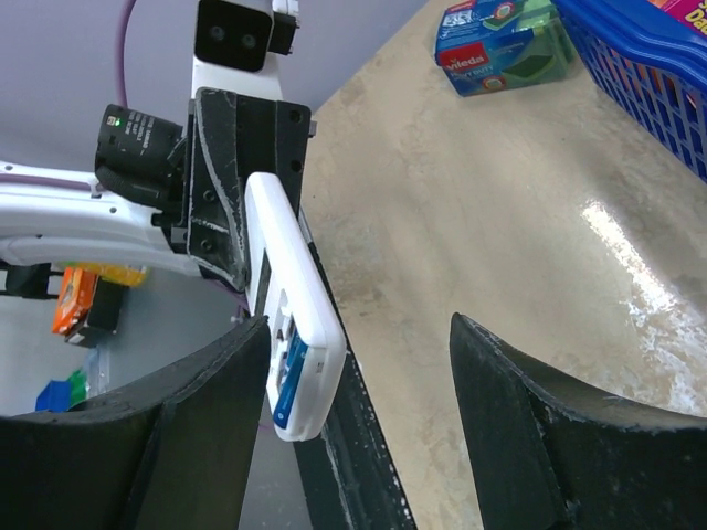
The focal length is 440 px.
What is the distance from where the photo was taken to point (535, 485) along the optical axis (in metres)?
0.075

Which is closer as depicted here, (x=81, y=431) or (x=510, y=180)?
(x=81, y=431)

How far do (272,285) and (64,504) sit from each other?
0.119 metres

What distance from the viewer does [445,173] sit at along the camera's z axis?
0.489 meters

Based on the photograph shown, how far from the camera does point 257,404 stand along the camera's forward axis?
0.133 metres

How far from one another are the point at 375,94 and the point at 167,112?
1.018 feet

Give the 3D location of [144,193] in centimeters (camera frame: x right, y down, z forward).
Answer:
(-16.9, -6.0, 33.4)

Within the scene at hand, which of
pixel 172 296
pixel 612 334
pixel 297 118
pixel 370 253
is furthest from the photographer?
pixel 172 296

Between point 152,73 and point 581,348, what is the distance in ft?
2.053

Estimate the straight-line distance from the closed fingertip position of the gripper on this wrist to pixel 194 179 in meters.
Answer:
0.159

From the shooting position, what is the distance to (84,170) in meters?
0.672

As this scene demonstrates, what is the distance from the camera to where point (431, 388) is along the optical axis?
0.418 metres

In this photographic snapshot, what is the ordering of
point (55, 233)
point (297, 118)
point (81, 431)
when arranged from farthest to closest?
point (55, 233), point (297, 118), point (81, 431)

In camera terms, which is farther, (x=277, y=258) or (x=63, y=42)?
(x=63, y=42)

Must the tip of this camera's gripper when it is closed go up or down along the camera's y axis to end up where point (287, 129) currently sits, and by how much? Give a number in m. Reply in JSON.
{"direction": "up", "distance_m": 0.103}

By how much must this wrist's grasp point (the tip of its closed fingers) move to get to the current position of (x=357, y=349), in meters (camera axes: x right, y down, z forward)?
(-0.004, 0.069, 0.336)

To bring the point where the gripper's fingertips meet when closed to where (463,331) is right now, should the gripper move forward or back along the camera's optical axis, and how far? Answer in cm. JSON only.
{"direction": "back", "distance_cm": 2.1}

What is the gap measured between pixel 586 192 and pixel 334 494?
377 millimetres

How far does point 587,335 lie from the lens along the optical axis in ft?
1.151

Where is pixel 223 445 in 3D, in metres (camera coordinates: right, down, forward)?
(-0.032, 0.040, 0.100)

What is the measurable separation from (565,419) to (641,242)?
34.8 cm

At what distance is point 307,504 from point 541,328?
0.978 feet

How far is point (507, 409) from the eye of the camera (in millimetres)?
89

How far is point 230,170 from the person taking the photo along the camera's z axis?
0.770 ft

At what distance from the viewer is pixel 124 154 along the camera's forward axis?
30.4 cm

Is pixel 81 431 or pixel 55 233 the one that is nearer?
pixel 81 431

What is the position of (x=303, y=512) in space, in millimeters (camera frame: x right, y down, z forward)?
(-62, 253, 451)
